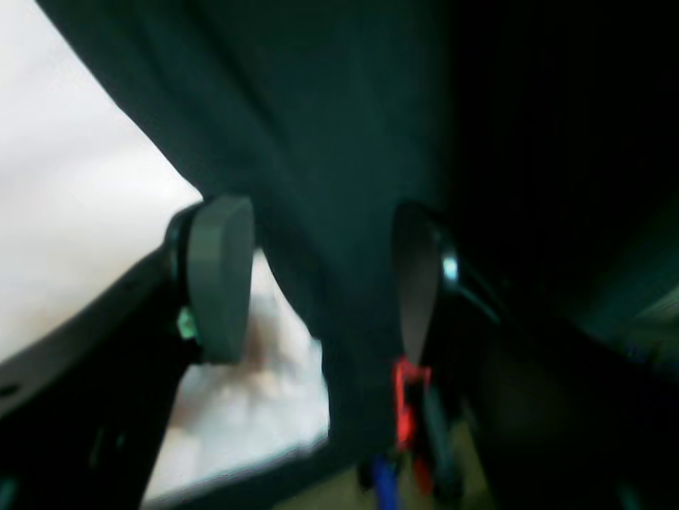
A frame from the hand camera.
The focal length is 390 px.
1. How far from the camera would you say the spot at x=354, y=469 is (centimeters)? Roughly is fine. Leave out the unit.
29
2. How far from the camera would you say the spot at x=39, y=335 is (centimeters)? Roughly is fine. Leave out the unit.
18
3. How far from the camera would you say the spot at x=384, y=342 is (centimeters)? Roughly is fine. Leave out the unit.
27
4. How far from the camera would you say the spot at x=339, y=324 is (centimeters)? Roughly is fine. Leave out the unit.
26
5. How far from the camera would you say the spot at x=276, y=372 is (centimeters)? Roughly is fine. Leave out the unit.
24
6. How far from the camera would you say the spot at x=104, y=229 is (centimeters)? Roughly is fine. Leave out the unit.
19
